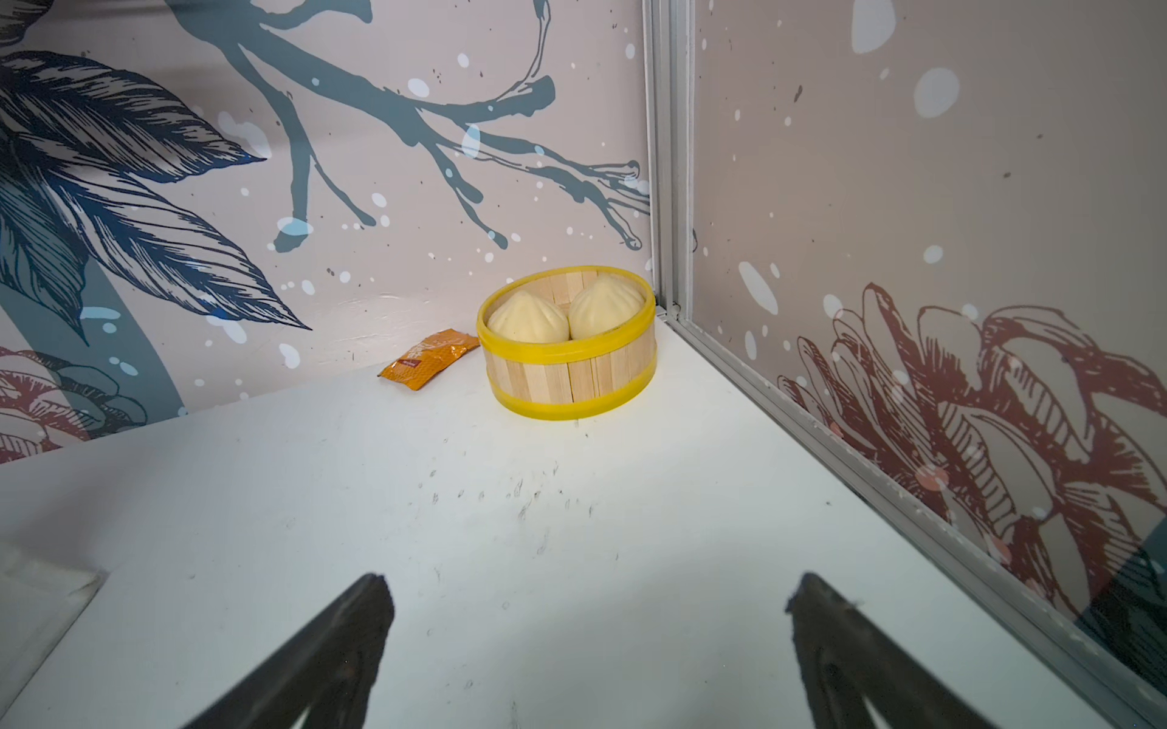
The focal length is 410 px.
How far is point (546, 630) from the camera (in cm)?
20.9
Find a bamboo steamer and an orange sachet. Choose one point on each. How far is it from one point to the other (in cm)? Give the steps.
Bamboo steamer: pixel (569, 378), depth: about 32.6 cm
Orange sachet: pixel (430, 359), depth: about 42.7 cm
Difference in the image plane: about 15.0 cm
Depth difference = 42.7 - 32.6 = 10.1 cm
Distance = sqrt(difference in the image plane^2 + depth difference^2) = sqrt(15.0^2 + 10.1^2) = 18.1 cm
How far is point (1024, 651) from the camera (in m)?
0.178
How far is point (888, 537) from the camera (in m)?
0.228
